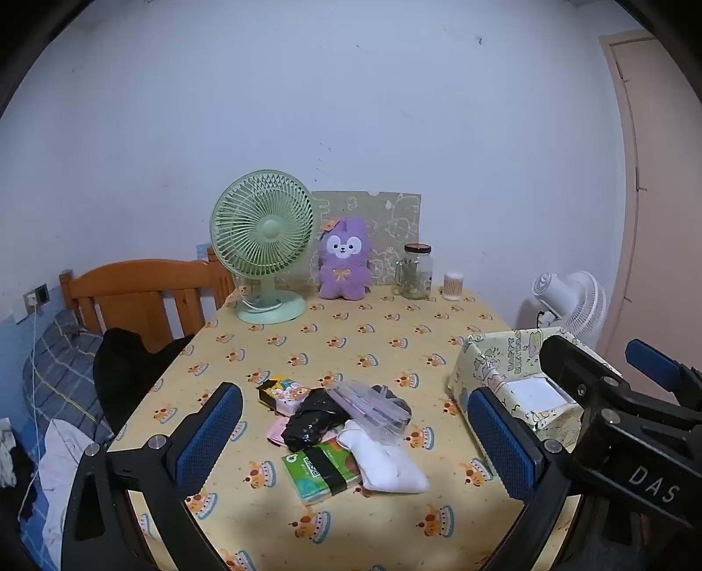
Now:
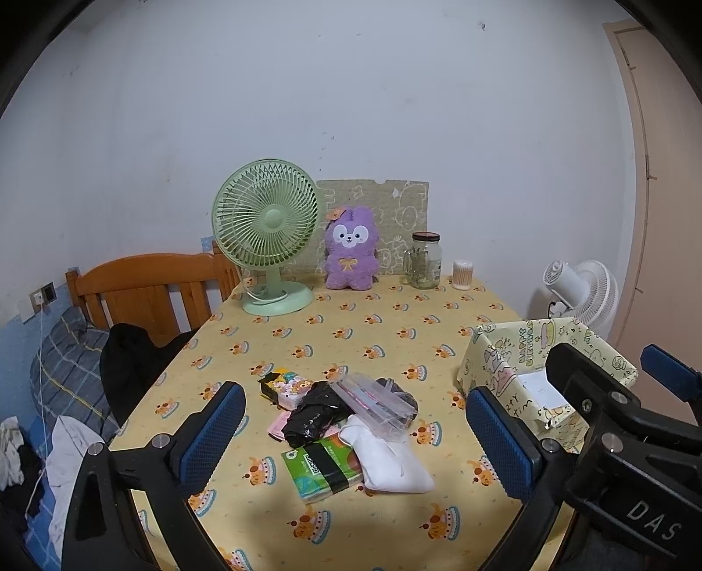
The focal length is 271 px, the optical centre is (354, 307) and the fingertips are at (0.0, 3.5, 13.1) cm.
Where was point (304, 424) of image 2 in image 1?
[303, 429]
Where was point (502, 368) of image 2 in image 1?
[491, 376]
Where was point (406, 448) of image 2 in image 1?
[401, 451]
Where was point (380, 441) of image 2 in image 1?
[377, 444]
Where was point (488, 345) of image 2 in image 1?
[478, 353]
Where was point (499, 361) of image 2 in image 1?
[488, 369]
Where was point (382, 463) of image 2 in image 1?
[380, 465]
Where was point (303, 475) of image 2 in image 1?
[304, 477]
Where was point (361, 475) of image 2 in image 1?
[359, 477]
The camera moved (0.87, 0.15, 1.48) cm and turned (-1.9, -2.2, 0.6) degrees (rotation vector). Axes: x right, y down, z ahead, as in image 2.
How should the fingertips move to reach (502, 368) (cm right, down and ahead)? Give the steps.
In image 1: (491, 376)
Lens distortion: too large to triangulate
Depth by eye ≈ 23.8 cm
Right of the camera ≈ 14.9 cm
Down from the camera ≈ 6.2 cm
Offset = (right, down, depth) - fingertips = (14.9, 6.2, 23.8) - (0.0, 3.5, 13.1) = (14.9, 2.7, 10.7) cm
Is that point where the fingertips would close? no
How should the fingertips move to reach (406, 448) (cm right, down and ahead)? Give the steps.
In image 1: (401, 451)
Lens distortion: too large to triangulate
Depth by eye ≈ 23.5 cm
Right of the camera ≈ 5.1 cm
Down from the camera ≈ 13.7 cm
Offset = (right, down, depth) - fingertips = (5.1, 13.7, 23.5) - (0.0, 3.5, 13.1) = (5.1, 10.2, 10.4) cm
Is that point where the fingertips would close? no
